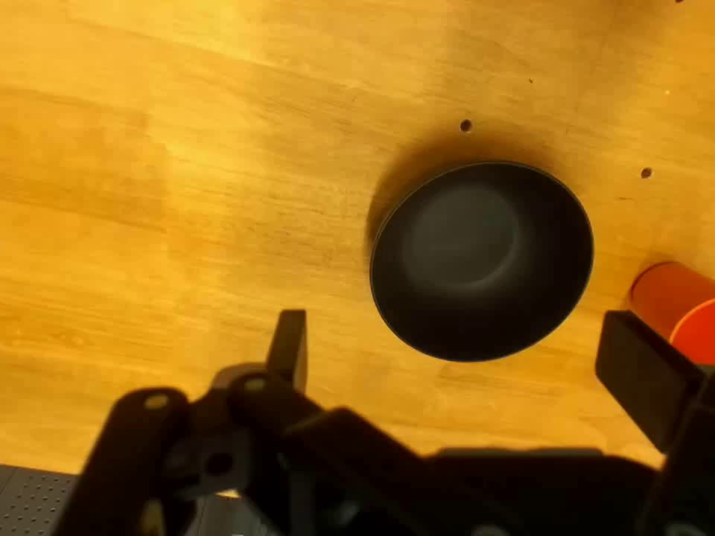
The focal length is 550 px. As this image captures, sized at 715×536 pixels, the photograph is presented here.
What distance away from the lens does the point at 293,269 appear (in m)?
0.483

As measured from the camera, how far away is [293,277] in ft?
1.596

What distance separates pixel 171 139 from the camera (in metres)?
0.429

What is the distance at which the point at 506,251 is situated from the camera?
18.72 inches

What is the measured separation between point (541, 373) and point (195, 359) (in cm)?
33.9

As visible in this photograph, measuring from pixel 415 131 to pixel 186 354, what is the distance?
0.295 m

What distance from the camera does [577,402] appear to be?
565 millimetres

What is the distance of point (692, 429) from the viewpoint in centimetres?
9.3

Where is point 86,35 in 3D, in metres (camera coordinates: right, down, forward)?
(-0.196, -0.168, 0.394)

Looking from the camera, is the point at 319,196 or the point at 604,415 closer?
the point at 319,196

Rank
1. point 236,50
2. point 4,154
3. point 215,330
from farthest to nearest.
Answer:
point 215,330 > point 4,154 > point 236,50

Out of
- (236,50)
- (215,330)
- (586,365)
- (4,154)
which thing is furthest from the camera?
(586,365)

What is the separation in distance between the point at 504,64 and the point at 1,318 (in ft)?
1.584

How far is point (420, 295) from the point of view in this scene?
1.580 feet

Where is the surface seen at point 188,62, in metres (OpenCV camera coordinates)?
(-0.125, -0.153, 0.404)

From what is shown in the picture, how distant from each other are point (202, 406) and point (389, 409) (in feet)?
1.522

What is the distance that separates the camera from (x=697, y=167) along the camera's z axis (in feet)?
1.499

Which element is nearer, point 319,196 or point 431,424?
point 319,196

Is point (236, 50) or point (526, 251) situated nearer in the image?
point (236, 50)

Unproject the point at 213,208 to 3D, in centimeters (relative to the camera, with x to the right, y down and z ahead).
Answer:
(-12.0, -5.0, 45.4)

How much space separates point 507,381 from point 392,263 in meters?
0.192

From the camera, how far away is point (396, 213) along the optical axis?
1.353ft

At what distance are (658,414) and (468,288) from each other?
361 mm
